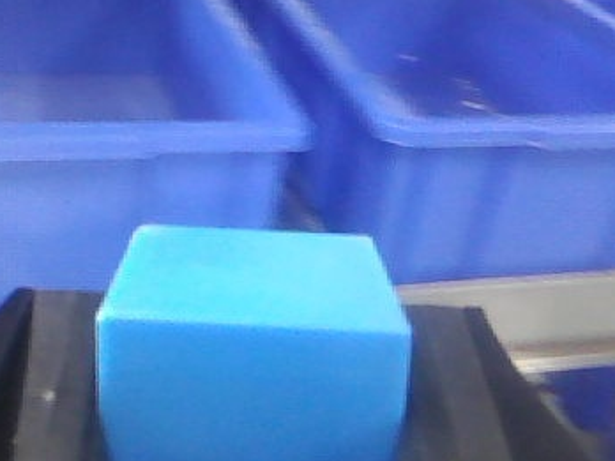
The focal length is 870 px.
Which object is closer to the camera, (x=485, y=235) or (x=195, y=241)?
(x=195, y=241)

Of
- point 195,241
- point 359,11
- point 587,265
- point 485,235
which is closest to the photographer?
point 195,241

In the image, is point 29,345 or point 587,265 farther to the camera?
point 587,265

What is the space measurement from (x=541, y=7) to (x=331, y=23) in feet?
0.806

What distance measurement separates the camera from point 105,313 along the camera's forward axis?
9.6 cm

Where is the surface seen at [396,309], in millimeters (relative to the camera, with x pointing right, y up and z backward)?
(10, -9, -103)

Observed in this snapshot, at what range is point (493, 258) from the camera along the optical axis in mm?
735

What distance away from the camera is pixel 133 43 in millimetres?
978

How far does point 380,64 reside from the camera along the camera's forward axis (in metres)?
1.141

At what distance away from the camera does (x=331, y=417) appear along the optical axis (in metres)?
0.102

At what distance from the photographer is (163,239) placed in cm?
11.4

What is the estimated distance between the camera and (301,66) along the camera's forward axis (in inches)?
30.55

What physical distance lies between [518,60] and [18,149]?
2.209 ft

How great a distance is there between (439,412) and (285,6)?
75.5 cm

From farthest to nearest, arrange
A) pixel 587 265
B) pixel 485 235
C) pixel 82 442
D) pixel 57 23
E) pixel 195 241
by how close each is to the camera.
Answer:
pixel 57 23 → pixel 587 265 → pixel 485 235 → pixel 195 241 → pixel 82 442

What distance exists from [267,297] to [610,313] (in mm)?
772

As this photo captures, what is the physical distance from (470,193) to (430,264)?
0.064 metres

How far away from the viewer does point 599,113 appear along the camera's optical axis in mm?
894

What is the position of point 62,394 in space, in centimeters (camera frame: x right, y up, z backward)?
(-2.7, -1.8, -9.5)

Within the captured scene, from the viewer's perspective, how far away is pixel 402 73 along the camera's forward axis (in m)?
1.137

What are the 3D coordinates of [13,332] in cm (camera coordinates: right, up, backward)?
(-3.4, -1.2, -10.0)

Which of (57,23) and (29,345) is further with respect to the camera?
(57,23)
